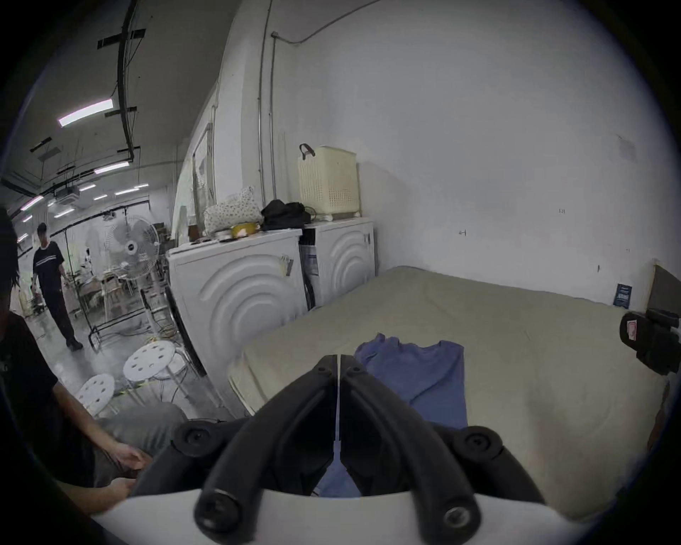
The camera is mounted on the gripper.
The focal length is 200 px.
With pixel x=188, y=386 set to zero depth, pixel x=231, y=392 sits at -10 in.
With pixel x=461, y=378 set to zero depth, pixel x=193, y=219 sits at 90 in.
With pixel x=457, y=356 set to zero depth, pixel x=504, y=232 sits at 17 in.
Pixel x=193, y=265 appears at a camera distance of 21 in.
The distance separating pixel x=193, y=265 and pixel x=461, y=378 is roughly 33 in.
